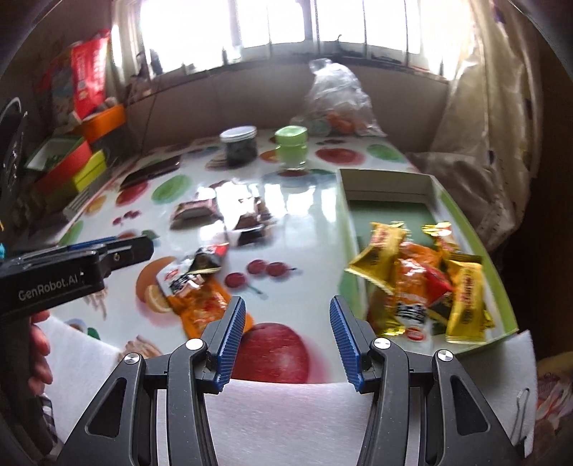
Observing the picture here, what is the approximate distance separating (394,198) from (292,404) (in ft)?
0.904

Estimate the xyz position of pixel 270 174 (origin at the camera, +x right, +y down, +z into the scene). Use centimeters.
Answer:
(-2.5, -11.9, 36.1)

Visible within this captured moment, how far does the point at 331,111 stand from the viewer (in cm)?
45.1

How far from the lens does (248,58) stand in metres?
0.480

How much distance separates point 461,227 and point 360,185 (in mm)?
149

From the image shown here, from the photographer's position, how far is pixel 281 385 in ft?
0.429

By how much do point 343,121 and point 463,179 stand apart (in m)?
0.369

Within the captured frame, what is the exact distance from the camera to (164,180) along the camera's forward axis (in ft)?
1.298

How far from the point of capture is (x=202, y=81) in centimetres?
50.7

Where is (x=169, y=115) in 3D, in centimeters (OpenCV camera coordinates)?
(-38.1, -41.9, 55.9)

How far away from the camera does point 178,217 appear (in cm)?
27.7

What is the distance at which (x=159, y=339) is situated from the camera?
16.4 centimetres

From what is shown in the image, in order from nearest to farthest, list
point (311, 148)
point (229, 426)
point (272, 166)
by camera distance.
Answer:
point (229, 426) < point (272, 166) < point (311, 148)

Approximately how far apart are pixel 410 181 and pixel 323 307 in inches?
8.86

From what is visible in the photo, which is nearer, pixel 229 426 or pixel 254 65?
pixel 229 426

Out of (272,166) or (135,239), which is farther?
(272,166)

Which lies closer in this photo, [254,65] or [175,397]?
[175,397]

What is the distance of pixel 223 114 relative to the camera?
576 mm

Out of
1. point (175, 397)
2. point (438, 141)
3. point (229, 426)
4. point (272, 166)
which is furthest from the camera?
point (438, 141)

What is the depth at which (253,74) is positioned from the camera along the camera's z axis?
1.640 feet

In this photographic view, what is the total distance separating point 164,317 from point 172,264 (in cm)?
6.6

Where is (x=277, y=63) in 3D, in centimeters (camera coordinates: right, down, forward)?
(-2.5, -52.0, 48.0)

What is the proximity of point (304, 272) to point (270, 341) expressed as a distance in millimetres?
74
